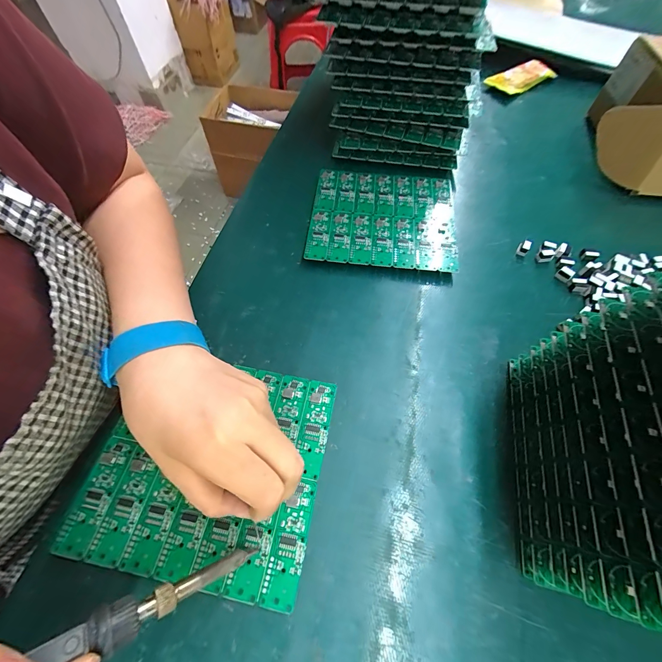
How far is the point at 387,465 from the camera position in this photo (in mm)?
224

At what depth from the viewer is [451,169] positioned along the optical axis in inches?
14.72

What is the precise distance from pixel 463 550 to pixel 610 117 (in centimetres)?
48.6

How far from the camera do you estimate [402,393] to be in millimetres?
250

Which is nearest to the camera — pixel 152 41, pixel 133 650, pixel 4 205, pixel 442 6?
pixel 4 205

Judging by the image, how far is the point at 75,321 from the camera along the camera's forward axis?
16.9cm

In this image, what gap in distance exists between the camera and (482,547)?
0.659 feet

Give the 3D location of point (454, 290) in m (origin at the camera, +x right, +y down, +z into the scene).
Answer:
(0.123, -0.041, 0.306)

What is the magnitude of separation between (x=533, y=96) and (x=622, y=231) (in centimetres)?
29.5

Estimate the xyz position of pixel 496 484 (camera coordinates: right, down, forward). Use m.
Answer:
(0.117, 0.109, 0.218)

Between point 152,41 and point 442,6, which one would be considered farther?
point 152,41

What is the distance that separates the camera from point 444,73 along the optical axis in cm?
30.6

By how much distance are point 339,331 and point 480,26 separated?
30.8 centimetres

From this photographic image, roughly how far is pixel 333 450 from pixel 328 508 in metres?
0.038

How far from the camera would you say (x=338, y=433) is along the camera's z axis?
234mm

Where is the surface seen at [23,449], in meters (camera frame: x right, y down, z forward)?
(-0.143, 0.055, 0.143)

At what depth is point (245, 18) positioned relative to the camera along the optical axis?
1.785 meters

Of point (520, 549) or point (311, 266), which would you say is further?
point (311, 266)

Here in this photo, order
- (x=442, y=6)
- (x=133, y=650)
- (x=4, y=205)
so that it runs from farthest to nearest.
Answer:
(x=442, y=6), (x=133, y=650), (x=4, y=205)

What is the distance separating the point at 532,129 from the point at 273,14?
137.3 centimetres

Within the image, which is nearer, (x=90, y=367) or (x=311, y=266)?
(x=90, y=367)

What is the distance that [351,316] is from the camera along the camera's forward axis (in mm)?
284

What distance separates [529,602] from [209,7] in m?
2.065
